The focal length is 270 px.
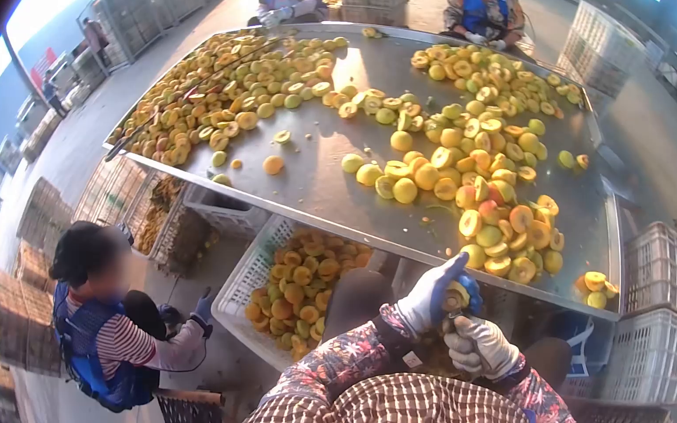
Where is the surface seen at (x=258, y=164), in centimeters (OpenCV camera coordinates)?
(-24.0, -14.1, 77.8)

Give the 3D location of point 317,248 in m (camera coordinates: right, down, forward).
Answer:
(-0.069, 0.122, 0.887)

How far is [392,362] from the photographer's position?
1.198ft

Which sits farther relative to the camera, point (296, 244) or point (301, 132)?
point (296, 244)

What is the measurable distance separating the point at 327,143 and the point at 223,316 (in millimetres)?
614

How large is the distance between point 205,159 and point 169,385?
92.6 cm

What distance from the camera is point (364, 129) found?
80.5cm

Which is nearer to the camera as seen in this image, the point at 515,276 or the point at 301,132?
the point at 515,276

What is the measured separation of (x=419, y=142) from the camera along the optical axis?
0.78 m

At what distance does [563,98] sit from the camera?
84.4 cm

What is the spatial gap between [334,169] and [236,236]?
0.60 metres

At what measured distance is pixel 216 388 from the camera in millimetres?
824

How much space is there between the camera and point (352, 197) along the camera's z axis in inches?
26.88

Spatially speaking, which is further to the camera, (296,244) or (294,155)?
(296,244)

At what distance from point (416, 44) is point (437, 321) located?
1.20m

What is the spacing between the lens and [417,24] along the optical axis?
199.1 cm

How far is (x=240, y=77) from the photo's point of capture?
1.01 m

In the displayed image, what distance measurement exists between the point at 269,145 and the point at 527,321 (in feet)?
3.73

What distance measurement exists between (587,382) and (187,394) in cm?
131.6

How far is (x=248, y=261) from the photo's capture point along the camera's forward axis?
80.2 cm

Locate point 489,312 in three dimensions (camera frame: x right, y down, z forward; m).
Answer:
(0.471, 0.317, 0.710)
